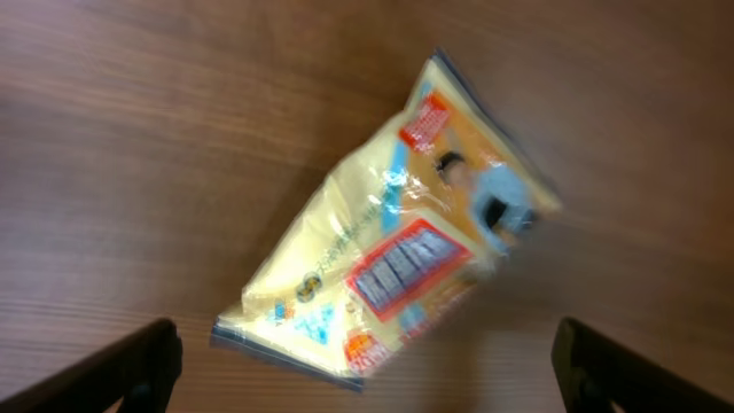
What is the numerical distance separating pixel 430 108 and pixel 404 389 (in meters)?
0.252

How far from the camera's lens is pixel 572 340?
86mm

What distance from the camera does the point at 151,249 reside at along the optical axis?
0.222 m

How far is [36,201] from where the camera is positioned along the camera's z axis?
7.73 inches

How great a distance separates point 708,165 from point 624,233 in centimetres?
8.9

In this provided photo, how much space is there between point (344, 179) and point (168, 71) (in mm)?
106

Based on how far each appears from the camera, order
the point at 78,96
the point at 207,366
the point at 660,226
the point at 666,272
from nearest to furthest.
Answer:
the point at 78,96, the point at 207,366, the point at 660,226, the point at 666,272

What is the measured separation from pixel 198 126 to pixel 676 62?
32.5 centimetres

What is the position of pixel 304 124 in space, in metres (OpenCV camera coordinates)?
(-0.037, -0.048, 0.216)

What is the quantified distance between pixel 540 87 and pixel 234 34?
0.191 meters

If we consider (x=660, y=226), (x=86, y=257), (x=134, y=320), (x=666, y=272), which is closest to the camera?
(x=86, y=257)

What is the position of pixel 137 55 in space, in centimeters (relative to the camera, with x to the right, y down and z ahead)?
(-11.5, -7.5, 18.3)

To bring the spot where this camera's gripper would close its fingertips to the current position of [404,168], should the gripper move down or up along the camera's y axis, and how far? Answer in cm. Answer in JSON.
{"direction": "up", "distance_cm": 5.4}

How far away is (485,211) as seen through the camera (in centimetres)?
20.0

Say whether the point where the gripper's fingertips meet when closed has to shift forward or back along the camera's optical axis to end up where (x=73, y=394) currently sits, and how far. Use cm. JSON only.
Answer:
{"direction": "back", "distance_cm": 3.3}

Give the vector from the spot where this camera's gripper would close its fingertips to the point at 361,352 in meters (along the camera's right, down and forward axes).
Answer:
(-0.003, 0.062, 0.148)

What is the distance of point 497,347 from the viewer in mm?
333

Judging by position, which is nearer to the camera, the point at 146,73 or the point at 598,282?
the point at 146,73

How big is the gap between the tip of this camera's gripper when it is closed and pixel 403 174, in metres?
0.112

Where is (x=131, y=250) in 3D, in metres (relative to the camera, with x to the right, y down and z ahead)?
(-0.140, 0.026, 0.219)

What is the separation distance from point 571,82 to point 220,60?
0.221m

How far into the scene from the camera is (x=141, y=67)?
185 mm

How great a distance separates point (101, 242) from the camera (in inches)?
8.38

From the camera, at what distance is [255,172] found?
0.220 metres

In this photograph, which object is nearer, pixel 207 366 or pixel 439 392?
pixel 207 366

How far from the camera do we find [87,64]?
179 mm

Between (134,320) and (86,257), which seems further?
(134,320)
